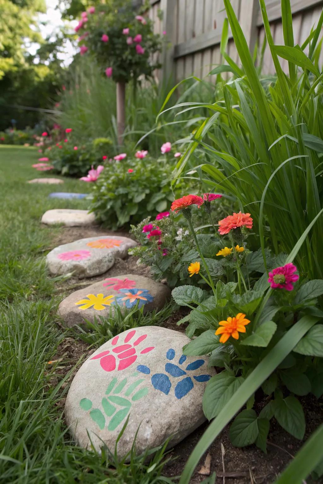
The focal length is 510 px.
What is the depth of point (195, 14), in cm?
409.1
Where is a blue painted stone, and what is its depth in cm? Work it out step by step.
Pixel: (67, 195)
Endpoints: (48, 195), (87, 195)
Apparent size = 87 - 48 = 39 px
Physical size ~ 27.8 cm
Depth = focal length * physical size / apparent size = 510 * 27.8 / 39 = 363.5 cm
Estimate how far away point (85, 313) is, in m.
1.688
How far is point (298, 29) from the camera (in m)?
2.759
